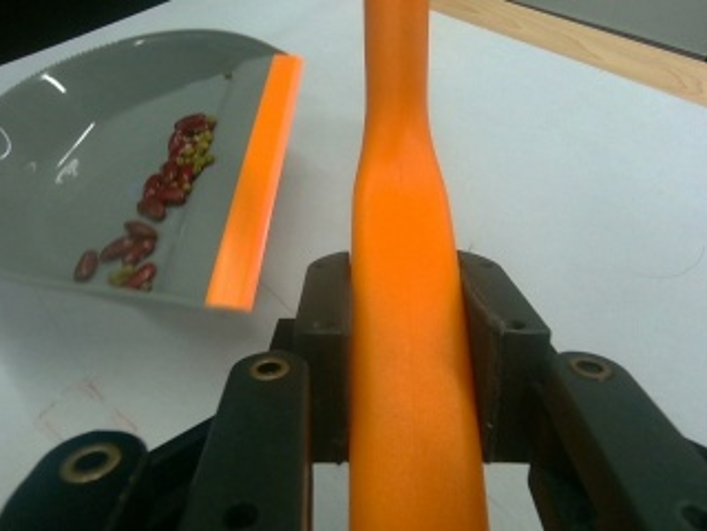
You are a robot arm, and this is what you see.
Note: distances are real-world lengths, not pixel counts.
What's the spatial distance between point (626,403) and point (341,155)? approximately 268 mm
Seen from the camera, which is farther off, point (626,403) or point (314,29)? point (314,29)
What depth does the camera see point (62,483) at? approximately 53 mm
